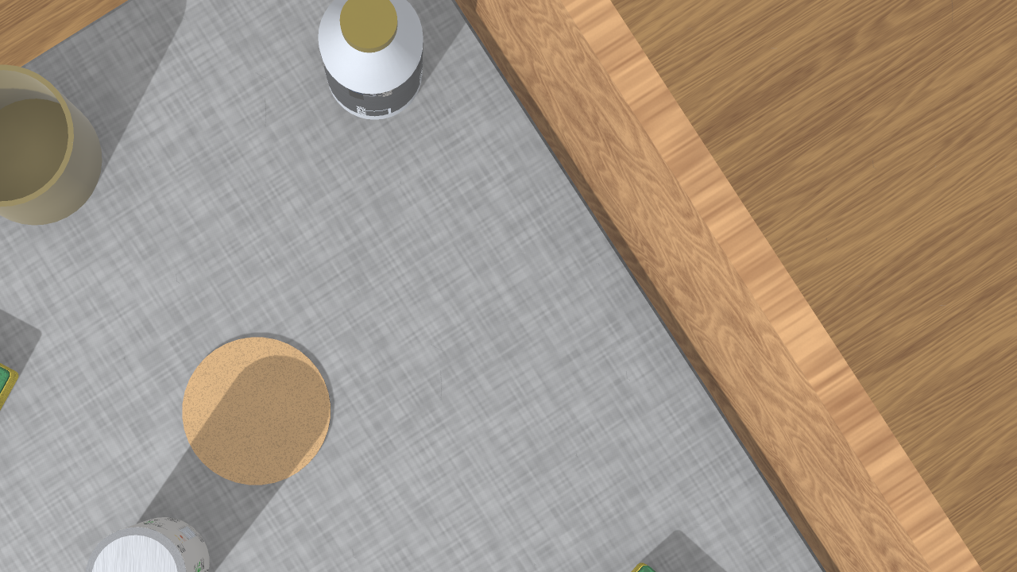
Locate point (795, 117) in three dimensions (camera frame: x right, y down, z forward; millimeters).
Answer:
(267, -156, 1982)

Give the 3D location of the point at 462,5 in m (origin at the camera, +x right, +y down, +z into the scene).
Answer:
(-0.028, -0.175, 1.329)

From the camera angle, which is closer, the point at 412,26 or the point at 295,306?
the point at 412,26

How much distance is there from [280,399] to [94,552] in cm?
17.5

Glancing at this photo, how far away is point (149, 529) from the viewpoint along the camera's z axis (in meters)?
1.122

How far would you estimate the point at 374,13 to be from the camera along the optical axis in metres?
1.111

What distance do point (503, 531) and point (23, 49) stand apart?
0.900 m

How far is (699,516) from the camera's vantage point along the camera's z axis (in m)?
1.265

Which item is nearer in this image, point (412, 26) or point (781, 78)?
point (412, 26)

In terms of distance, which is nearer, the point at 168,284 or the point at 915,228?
the point at 168,284

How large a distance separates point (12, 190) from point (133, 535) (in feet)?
0.825

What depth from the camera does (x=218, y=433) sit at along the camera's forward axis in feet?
4.108

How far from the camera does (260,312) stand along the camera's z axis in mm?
1262

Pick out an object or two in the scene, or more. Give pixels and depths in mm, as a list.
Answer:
- coaster [256,411]: 1254 mm

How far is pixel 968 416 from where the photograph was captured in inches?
77.57

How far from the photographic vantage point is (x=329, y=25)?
1.147 meters

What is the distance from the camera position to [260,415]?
4.113 ft

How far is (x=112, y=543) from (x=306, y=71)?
318mm
